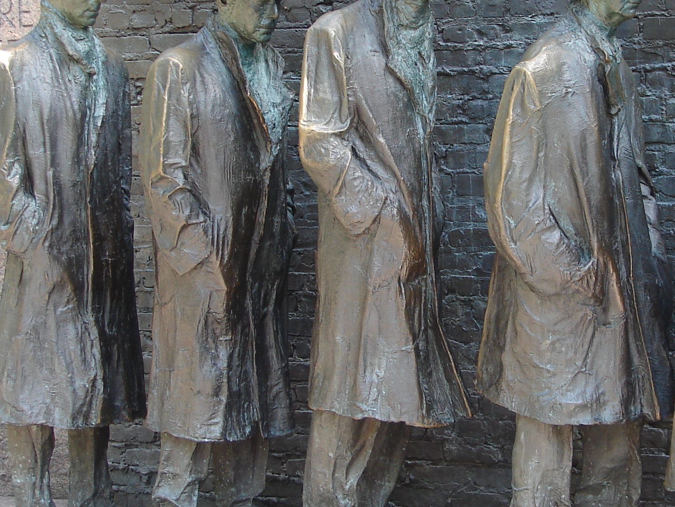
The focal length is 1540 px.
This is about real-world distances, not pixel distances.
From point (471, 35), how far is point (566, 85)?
3.91 ft

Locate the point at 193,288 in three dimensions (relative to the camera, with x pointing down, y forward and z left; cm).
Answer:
(13, 596, 55)

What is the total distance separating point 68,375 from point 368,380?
4.35 feet

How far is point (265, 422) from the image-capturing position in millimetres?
6171

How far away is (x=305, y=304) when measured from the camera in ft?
22.5

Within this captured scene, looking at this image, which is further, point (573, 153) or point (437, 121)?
point (437, 121)

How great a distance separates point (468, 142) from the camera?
6.44 m

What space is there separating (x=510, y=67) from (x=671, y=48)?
0.68m

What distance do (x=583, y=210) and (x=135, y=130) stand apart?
2582 mm

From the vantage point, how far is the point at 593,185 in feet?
17.4

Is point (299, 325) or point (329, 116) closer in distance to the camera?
point (329, 116)

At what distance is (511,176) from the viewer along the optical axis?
17.3 ft

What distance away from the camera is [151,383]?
6060mm

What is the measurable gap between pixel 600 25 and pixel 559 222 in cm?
74

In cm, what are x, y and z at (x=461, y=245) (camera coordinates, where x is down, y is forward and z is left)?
(-3, 649, -52)

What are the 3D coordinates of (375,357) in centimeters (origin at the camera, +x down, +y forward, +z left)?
(38, 562, -14)

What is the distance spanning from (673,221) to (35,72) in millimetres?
2613

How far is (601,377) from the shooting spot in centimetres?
530

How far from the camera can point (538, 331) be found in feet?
17.5

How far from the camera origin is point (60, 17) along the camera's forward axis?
630 cm

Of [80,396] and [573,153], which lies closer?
[573,153]
